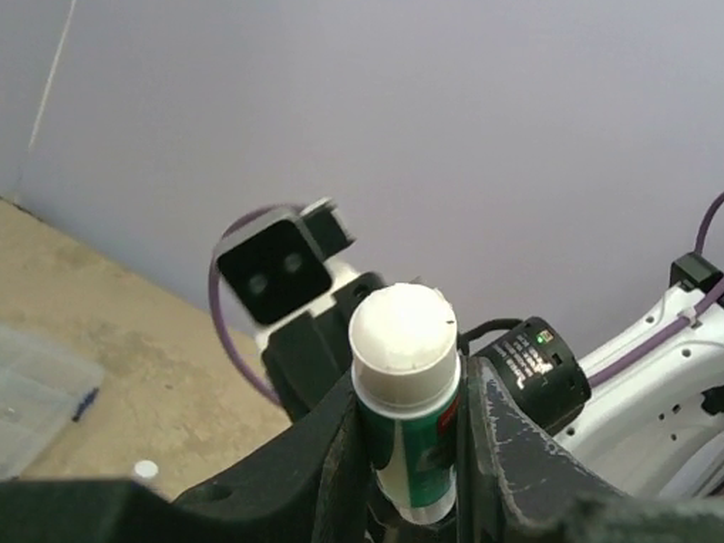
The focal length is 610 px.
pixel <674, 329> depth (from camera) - 37.5 cm
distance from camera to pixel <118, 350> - 72.8 cm
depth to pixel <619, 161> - 69.3 cm
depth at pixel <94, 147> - 87.2 cm
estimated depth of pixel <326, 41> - 74.4 cm
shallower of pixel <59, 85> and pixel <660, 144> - pixel <660, 144>
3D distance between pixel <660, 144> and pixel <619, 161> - 5.1 cm
